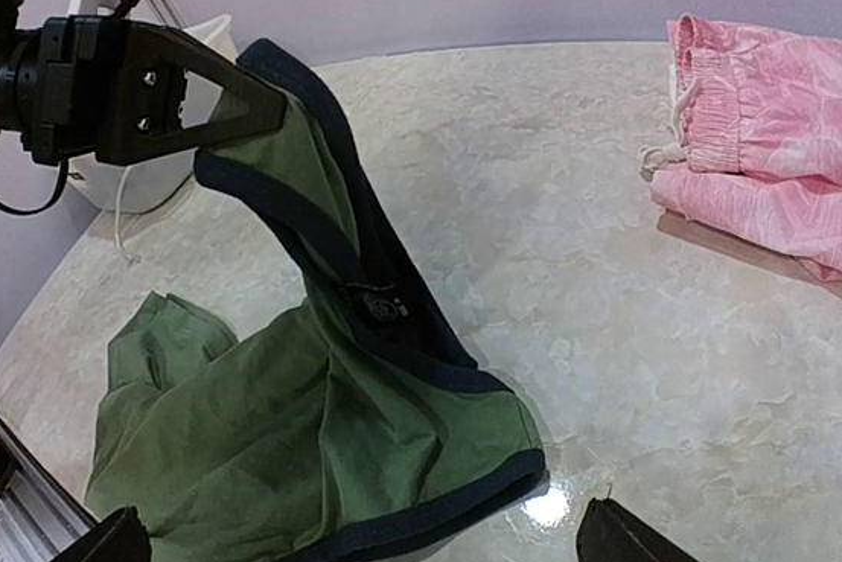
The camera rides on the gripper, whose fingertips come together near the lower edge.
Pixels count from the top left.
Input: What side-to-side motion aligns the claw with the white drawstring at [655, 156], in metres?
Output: 0.249 metres to the right, approximately.
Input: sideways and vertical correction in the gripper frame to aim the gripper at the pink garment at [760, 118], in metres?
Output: In gripper coordinates, pointing the fingers straight at the pink garment at [760, 118] calls for a shift of 0.314 metres to the right and 0.070 metres up.
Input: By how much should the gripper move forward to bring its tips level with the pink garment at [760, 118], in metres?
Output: Approx. 0.268 metres.
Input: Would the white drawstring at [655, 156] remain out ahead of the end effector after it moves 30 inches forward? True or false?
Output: false
